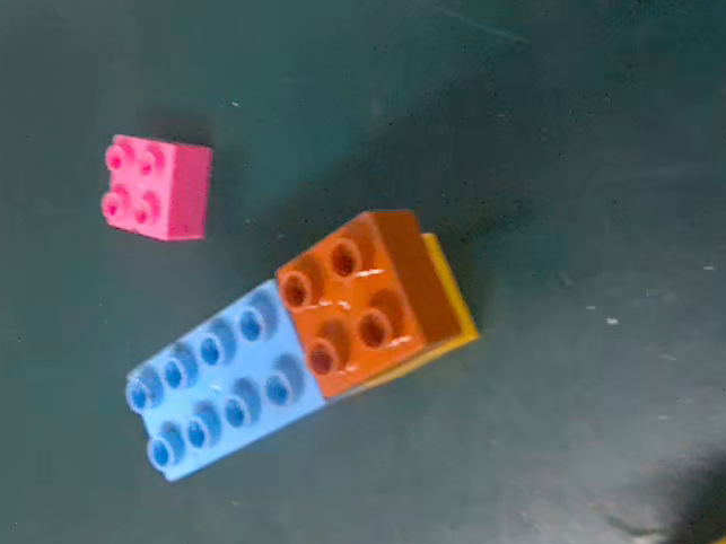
If the orange brick located at (365, 300) is pushed straight away from the pink brick located at (162, 173), which way does the orange brick located at (365, 300) slide in the image, left or right?

right

As the camera sees it, on which side, left or right, is the pink brick located at (162, 173) free to be touched without a sideways swipe also catching the orange brick located at (365, 300)?

left

Subtracting the camera distance of the orange brick located at (365, 300) from that of the pink brick located at (162, 173), is the result negative or positive?

positive

With view-space z negative in front of the camera, would the pink brick located at (162, 173) or the orange brick located at (365, 300) have a z of smaller magnitude? Answer the orange brick located at (365, 300) or the pink brick located at (162, 173).

the orange brick

If a grasp were aimed at the exact centre of this view, on which side of the gripper would the long blue brick located at (222, 389) be, right or left?

left

